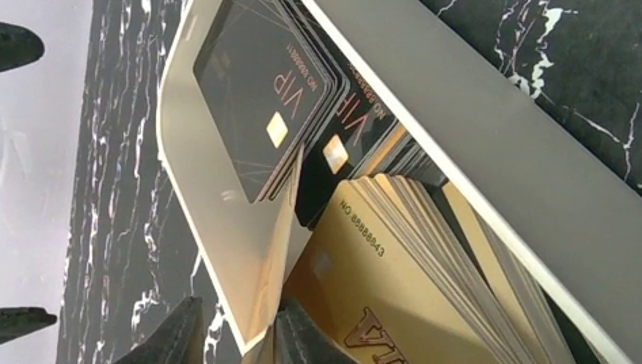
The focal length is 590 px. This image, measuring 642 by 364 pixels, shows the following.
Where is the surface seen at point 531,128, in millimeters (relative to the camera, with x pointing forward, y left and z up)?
(182, -60, 15)

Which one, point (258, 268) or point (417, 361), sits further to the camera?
point (258, 268)

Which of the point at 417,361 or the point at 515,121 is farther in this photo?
the point at 515,121

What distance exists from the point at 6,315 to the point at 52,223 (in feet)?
1.832

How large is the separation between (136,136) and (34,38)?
0.326m

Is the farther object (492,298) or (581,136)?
(581,136)

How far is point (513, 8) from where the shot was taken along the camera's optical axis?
222 millimetres

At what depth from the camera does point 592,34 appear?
19.8 cm

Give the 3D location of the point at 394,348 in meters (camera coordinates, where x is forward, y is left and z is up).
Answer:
(0.161, -0.020, -0.046)

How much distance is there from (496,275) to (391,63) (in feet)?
0.213

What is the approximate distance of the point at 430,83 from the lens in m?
0.169

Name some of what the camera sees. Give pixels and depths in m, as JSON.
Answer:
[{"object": "orange-yellow card", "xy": [373, 322], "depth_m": 0.169}]

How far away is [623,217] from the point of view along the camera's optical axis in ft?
0.516

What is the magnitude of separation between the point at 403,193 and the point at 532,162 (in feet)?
0.124

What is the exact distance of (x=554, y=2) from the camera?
0.210 meters

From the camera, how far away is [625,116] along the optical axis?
18.7 centimetres

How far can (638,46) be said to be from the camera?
18.7 centimetres

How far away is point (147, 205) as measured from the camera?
1.571ft
